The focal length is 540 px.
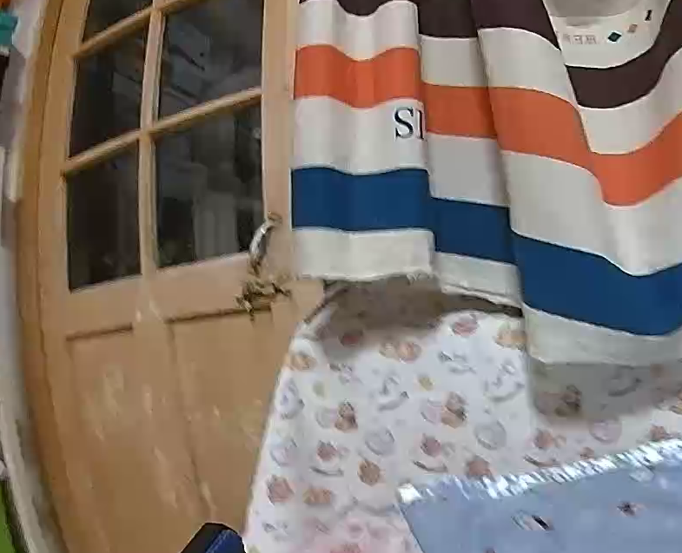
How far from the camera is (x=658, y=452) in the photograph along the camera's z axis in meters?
0.415

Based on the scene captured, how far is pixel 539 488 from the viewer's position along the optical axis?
40.8 cm

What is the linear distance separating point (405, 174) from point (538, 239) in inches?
5.92

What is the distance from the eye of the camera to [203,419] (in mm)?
927

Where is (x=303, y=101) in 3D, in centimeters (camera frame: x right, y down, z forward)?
(-4.6, -18.9, 55.6)

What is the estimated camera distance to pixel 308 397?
0.636 metres

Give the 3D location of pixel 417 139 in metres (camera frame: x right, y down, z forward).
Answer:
(0.073, -0.143, 0.538)

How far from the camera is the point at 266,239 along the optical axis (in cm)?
86.7

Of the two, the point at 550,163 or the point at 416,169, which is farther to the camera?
the point at 416,169

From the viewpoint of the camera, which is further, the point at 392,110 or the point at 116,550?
the point at 116,550

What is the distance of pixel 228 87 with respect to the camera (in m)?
0.943

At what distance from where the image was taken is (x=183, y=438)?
3.089ft

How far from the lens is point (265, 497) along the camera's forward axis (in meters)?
0.573

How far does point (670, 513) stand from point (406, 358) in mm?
349

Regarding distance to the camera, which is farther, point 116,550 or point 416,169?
point 116,550

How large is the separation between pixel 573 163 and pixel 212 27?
81.3cm

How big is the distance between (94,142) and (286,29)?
0.511 m

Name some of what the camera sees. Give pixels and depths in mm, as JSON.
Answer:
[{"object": "door", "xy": [157, 229], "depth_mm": 987}]
